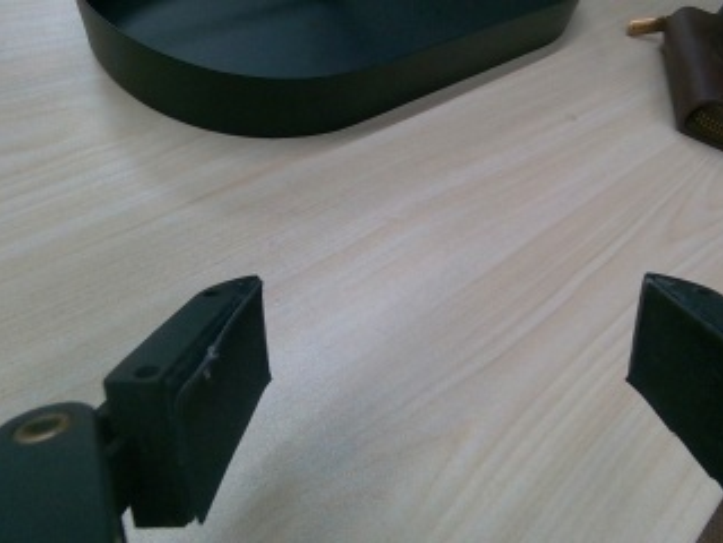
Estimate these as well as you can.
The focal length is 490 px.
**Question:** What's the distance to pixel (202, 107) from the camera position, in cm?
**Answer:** Roughly 19.5 cm.

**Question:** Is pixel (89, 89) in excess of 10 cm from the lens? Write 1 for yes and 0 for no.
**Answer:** 1

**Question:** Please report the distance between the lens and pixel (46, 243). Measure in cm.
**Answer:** The depth is 16.6 cm.

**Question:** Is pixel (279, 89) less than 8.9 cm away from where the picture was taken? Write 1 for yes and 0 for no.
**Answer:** 0

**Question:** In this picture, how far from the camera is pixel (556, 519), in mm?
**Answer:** Looks like 141 mm.

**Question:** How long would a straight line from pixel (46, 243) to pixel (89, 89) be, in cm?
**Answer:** approx 7.5 cm

